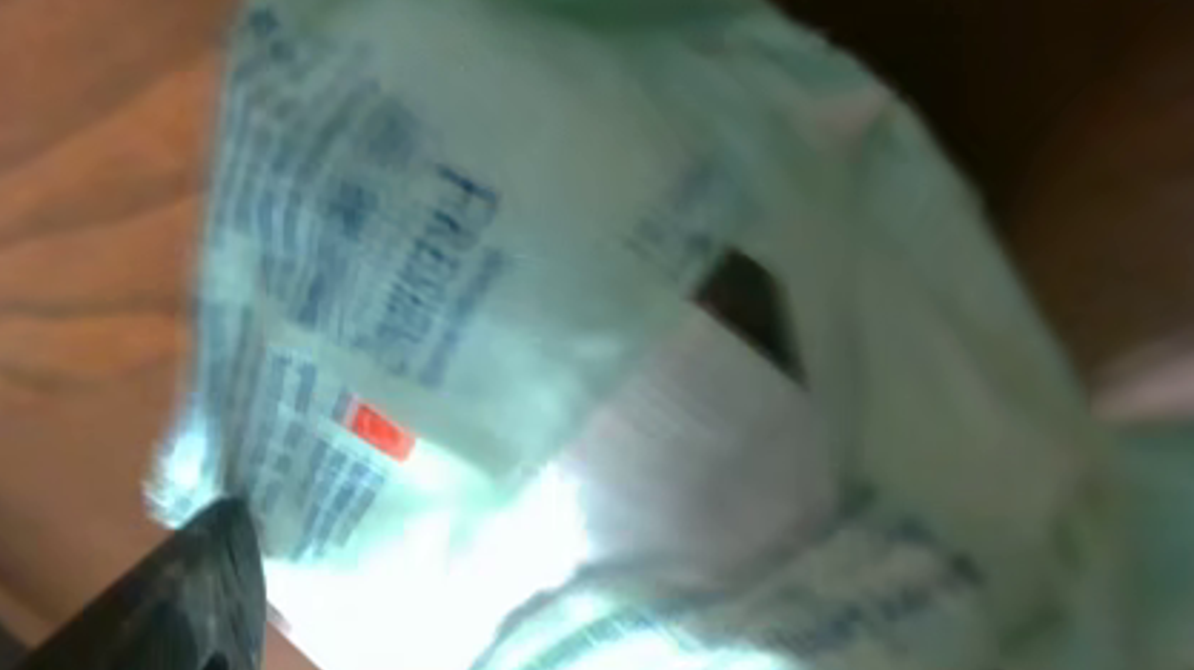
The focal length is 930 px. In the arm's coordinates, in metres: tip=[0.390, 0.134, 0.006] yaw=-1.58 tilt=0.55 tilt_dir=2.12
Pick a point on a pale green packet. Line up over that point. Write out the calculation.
Pale green packet: at (651, 508)
Going straight down, the gripper lands at: (530, 557)
Error right in the image ≈ 0.013 m
Error up in the image ≈ 0.026 m
Image right, in the arm's axes = (cos(yaw), sin(yaw)) = (cos(-1.58), sin(-1.58)) = (-0.009, -1.000)
Image up, in the arm's axes = (-sin(yaw), cos(yaw)) = (1.000, -0.009)
Move = error right * image right + error up * image up = 0.013 * (-0.009, -1.000) + 0.026 * (1.000, -0.009) = (0.026, -0.013) m
Goal = tip + move = (0.390, 0.134) + (0.026, -0.013) = (0.416, 0.121) m
Length of the move = sqrt(0.026^2 + (-0.013)^2) = 0.029 m
Already lined up (within 0.02 m)? 0.029 >= 0.02, so no
